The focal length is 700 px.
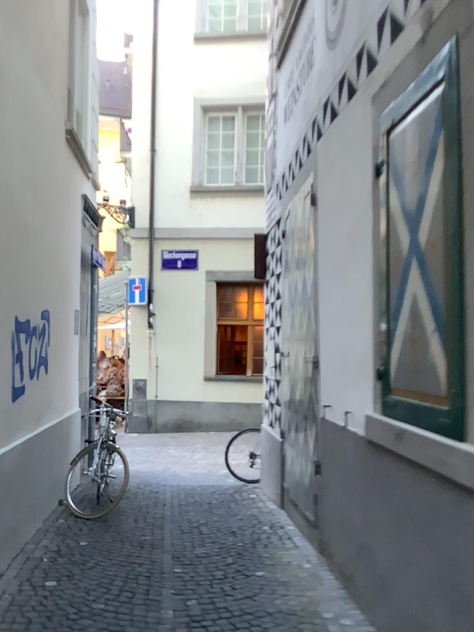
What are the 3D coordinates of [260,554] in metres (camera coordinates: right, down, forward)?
(0.17, 1.66, 4.81)

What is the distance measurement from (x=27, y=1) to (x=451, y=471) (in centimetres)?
409

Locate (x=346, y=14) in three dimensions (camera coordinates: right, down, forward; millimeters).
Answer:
(634, -1754, 4182)

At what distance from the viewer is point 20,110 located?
4767 mm

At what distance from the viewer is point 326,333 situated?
472 cm

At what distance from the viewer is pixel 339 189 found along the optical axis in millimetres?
4337

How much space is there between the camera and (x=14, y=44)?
14.8 ft

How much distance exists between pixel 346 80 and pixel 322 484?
2606 millimetres

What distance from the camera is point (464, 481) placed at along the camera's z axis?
2553 millimetres

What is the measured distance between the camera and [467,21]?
2468mm

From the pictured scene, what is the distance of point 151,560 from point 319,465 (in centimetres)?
132

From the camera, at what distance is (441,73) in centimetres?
277

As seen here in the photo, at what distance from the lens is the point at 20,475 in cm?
467

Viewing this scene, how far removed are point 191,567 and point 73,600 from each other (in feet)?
3.06

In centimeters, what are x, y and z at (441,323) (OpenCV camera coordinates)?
(81, 3, 279)

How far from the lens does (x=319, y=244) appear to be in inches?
192
